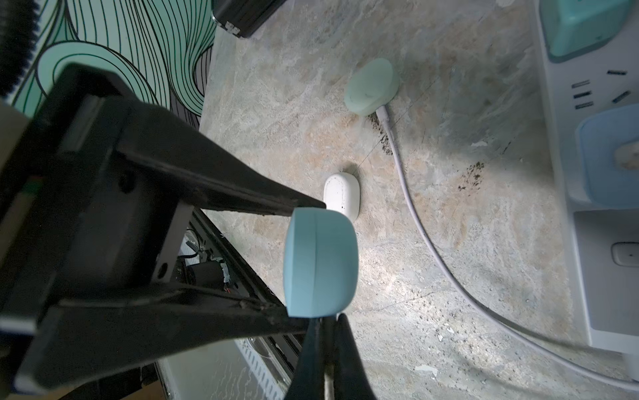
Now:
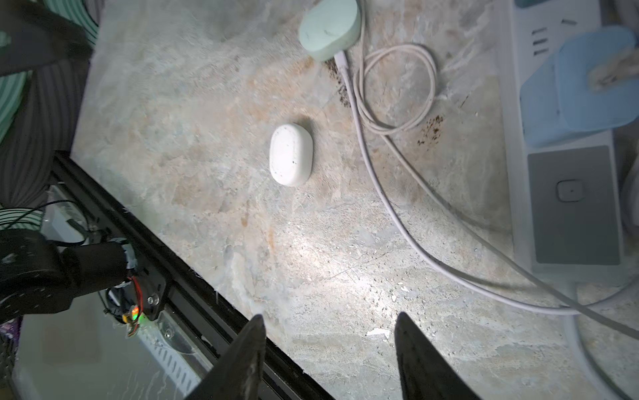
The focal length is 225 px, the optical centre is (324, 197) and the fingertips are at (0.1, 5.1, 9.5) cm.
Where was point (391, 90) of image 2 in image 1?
[430, 138]
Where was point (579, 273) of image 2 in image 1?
out of view
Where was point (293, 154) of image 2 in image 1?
[342, 200]
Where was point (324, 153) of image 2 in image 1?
[370, 196]
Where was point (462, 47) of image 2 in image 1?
[501, 93]
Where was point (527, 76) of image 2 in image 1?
[567, 131]
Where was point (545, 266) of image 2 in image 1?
[604, 334]
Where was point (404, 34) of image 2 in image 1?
[440, 85]
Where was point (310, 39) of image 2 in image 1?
[353, 102]
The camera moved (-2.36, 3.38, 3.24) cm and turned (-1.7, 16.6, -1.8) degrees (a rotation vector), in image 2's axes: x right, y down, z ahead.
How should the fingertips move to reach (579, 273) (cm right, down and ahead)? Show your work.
Match in image 1: out of view, so can't triangulate
Depth ~ 13.7 cm
Right of the camera ~ 15.5 cm
Down from the camera ~ 4.4 cm
Offset = (right, down, depth) - fingertips = (15.5, 4.4, 13.7) - (0.1, 5.1, 9.5) = (15.4, -0.7, 4.2) cm
Would the fingertips close on that exact spot? no
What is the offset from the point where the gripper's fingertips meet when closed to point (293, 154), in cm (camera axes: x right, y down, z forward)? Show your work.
Match in image 1: (342, 200)
Lens distortion: small, but non-square pixels can throw off triangulation
Depth ~ 21.7 cm
Right of the camera ~ -3.0 cm
Down from the camera ~ -3.9 cm
Offset = (right, down, depth) - fingertips = (-3.0, -3.9, 21.7) - (0.1, 5.1, 9.5) = (-3.1, -9.0, 12.2) cm
Would the fingertips close on that exact spot? no
